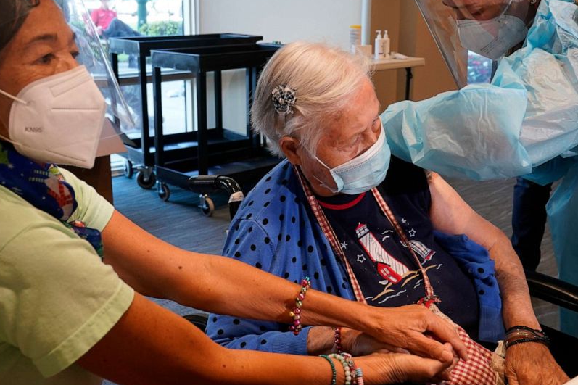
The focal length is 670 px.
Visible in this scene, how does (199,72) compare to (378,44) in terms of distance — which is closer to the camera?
(199,72)

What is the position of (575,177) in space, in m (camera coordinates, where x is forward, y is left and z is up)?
(1.75, -0.75, 0.04)

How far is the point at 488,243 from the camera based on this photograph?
5.57ft

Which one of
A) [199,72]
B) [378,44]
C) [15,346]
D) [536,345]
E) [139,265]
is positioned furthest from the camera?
[378,44]

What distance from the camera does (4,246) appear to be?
796mm

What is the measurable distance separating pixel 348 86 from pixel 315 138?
0.14 m

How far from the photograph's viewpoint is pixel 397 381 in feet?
4.23

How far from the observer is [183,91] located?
540cm

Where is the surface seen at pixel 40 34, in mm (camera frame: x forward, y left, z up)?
(894, 330, 210)

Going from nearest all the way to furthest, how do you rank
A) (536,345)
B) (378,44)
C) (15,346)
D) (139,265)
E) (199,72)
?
(15,346)
(139,265)
(536,345)
(199,72)
(378,44)

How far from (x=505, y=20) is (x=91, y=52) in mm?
1032

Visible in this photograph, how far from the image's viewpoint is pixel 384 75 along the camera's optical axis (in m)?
5.38

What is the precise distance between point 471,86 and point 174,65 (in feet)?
9.25

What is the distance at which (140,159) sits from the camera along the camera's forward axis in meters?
4.57

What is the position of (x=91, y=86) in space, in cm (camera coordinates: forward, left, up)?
(98, 29, 15)

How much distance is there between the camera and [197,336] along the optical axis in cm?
94

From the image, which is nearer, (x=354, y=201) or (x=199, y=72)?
(x=354, y=201)

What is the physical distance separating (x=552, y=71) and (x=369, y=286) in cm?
61

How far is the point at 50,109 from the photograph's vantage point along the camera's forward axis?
91 cm

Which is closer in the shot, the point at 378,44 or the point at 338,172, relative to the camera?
the point at 338,172

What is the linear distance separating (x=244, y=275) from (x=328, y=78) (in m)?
0.47

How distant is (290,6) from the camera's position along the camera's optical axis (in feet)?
17.4

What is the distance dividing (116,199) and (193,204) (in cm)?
52
